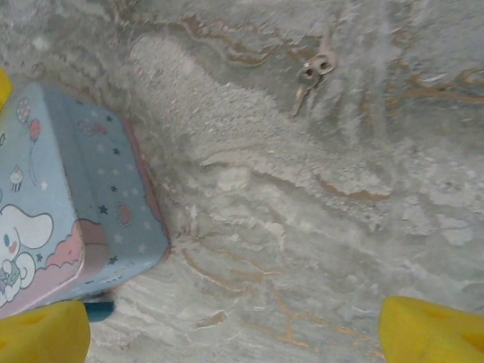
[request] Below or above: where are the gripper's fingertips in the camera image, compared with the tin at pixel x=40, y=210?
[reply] Below
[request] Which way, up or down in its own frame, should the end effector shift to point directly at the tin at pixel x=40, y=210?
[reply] Down
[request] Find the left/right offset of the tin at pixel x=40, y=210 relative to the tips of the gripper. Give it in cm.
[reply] Left 11.1 cm
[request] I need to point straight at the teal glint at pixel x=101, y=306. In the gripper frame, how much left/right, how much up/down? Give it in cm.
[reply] Left 10.0 cm, down 12.8 cm
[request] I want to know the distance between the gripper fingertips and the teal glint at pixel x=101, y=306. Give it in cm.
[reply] ~20.7 cm
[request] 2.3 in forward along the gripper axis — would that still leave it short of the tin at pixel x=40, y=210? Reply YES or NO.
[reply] YES
